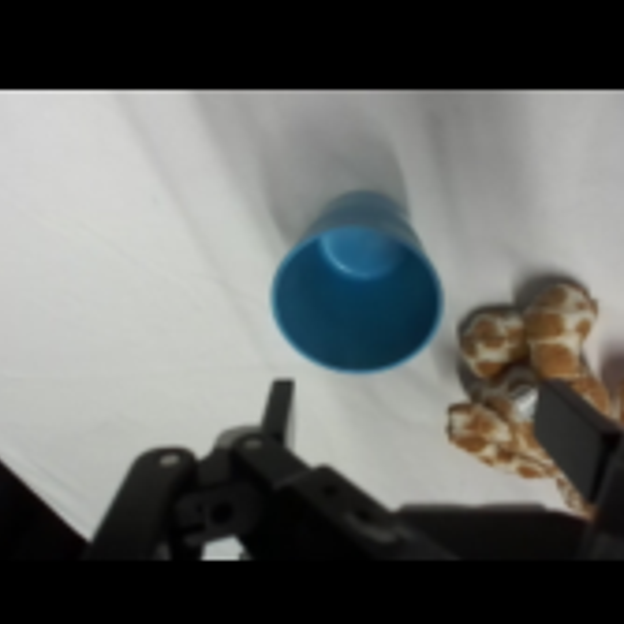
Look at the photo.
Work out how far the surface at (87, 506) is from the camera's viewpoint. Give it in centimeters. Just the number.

46.7

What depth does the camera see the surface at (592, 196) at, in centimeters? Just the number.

24.0

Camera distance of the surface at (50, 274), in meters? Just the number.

0.328

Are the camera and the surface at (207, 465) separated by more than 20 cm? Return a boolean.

false

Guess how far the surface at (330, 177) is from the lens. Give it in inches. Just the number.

10.3

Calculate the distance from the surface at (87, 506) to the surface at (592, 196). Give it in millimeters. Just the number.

515

